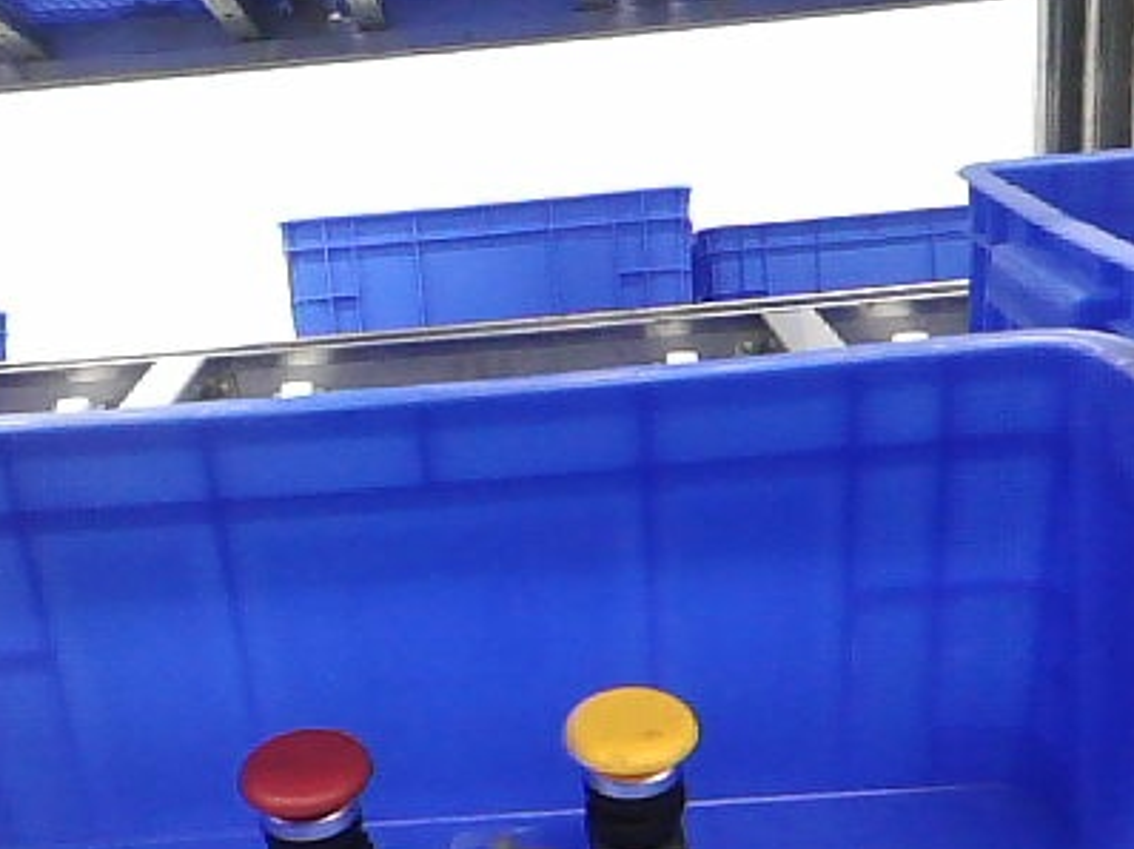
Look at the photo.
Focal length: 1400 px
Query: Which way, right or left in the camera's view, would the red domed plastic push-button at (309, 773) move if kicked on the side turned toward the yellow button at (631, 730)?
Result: left
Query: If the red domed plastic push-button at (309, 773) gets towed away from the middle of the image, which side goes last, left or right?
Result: right
